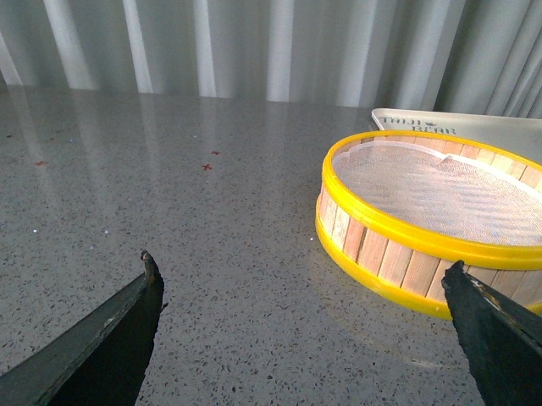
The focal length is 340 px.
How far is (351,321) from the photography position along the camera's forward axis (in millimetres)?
237

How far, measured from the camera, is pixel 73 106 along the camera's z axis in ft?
2.151

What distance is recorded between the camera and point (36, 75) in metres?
0.747

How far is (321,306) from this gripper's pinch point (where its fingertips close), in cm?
15.8

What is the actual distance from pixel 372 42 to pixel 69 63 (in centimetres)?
62.0

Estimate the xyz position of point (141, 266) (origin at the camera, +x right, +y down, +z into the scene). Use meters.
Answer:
(-0.105, 0.047, 0.275)

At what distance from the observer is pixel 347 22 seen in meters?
0.638

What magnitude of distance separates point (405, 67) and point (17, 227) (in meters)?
0.698

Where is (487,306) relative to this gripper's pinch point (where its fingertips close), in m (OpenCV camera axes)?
(0.044, 0.003, -0.020)

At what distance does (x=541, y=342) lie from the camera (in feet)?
0.227

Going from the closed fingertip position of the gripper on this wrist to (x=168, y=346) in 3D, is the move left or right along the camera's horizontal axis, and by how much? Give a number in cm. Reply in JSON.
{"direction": "left", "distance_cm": 7.4}

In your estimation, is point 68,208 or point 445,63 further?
point 445,63

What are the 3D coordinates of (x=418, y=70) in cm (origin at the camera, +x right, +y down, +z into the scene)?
(29.4, -27.3, 66.4)

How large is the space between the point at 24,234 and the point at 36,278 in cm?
6.9

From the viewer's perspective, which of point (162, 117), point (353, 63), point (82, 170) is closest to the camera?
point (82, 170)

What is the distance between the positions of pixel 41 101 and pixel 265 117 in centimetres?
45.3

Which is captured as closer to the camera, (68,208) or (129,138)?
(68,208)

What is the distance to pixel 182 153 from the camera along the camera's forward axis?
0.477 metres

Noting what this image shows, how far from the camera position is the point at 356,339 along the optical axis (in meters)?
0.225

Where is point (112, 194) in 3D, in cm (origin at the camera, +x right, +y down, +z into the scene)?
(-17.4, -1.5, 37.0)

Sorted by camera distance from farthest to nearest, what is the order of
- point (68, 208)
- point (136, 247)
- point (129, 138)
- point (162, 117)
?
point (162, 117)
point (129, 138)
point (68, 208)
point (136, 247)

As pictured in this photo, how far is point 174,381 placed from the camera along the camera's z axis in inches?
7.68

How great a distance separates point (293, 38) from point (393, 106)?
0.258 meters

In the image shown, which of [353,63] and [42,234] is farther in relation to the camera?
[353,63]

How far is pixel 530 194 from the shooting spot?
1.082 ft

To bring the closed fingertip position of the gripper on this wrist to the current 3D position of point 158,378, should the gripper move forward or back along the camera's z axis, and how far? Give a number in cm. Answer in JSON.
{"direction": "forward", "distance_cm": 9.5}
